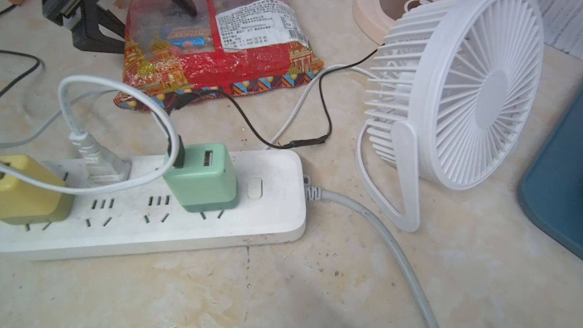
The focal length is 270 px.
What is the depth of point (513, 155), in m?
0.268
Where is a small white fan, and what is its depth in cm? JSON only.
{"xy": [473, 95], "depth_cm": 17.9}
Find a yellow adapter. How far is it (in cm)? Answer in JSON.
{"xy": [7, 193], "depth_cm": 16.0}
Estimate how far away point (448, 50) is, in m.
0.155
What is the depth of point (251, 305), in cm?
19.4
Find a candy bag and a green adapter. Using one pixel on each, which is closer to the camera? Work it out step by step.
Candy bag: at (246, 53), depth ~ 26.5 cm
Green adapter: at (200, 181), depth ~ 16.8 cm
Comparison: 16.8 < 26.5
Closer to the camera: green adapter
